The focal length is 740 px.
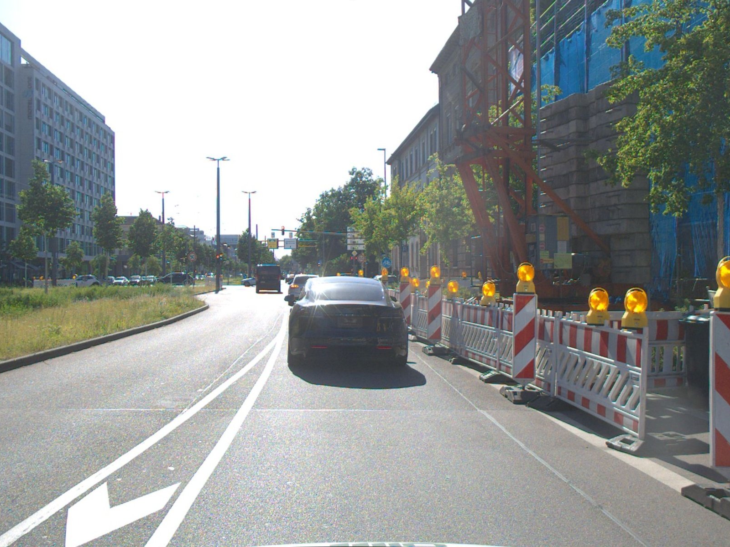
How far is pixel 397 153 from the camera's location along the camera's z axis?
6753 cm

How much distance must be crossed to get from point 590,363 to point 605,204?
8099 millimetres

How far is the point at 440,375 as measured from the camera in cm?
1131

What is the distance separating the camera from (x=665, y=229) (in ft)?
57.5

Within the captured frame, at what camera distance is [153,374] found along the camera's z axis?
10.7 metres

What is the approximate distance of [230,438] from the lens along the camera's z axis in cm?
697

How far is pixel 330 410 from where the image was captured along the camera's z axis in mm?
8238

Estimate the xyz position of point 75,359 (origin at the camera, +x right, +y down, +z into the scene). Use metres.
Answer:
(-4.92, 1.40, 12.44)

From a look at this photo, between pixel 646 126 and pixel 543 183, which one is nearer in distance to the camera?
pixel 646 126

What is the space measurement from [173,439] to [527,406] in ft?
14.1

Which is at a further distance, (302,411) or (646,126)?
(646,126)

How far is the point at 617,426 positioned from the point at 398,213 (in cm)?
3444

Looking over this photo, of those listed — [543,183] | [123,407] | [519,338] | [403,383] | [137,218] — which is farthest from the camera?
[137,218]

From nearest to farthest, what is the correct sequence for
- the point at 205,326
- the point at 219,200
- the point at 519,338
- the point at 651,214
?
1. the point at 519,338
2. the point at 651,214
3. the point at 205,326
4. the point at 219,200

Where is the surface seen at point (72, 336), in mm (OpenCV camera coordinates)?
(-5954, 1221, 14872)

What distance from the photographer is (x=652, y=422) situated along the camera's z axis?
7988mm

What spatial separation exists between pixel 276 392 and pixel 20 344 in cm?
585

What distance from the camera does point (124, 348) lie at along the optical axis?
14.3 metres

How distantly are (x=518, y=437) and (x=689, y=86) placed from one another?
727cm

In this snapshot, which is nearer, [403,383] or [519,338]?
[519,338]

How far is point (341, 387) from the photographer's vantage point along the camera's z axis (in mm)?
10028

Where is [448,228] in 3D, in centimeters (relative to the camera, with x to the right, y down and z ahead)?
(348, -179, 3087)

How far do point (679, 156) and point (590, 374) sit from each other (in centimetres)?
507
